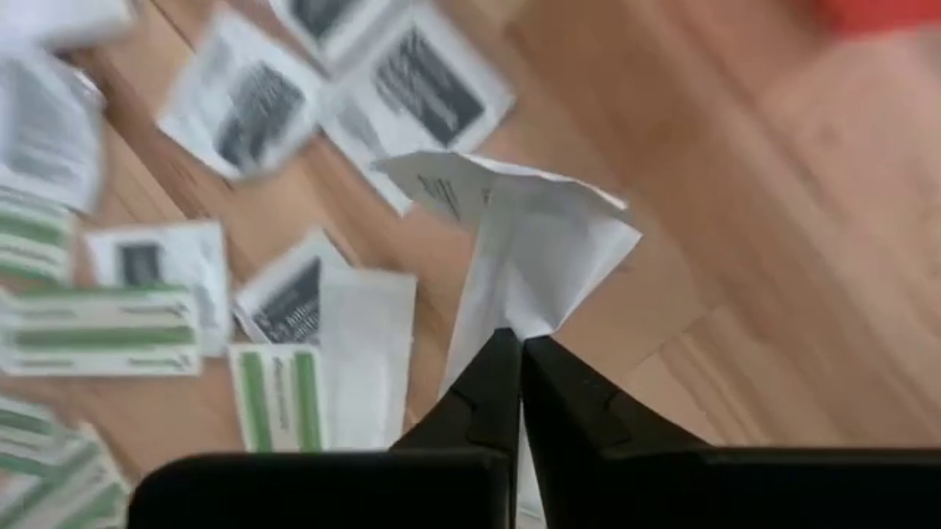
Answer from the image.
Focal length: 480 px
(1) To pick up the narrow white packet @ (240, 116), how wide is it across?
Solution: Approximately 0.051 meters.
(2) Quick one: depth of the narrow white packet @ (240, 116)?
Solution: Approximately 0.172 meters.
